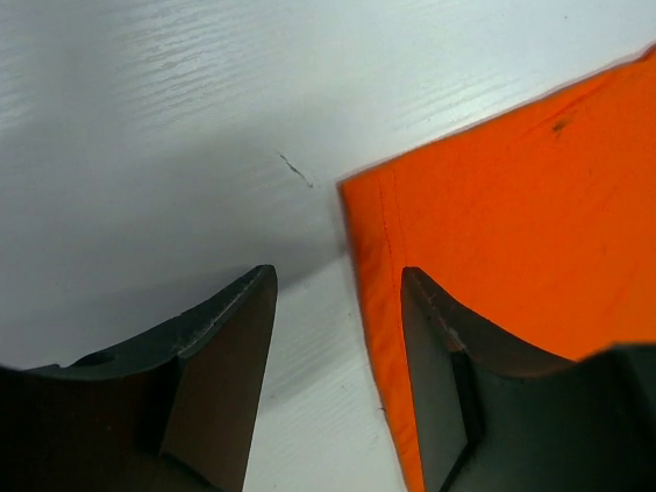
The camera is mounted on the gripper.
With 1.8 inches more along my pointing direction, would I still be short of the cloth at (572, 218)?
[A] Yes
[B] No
A

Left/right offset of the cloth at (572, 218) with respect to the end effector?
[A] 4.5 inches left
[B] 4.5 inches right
B

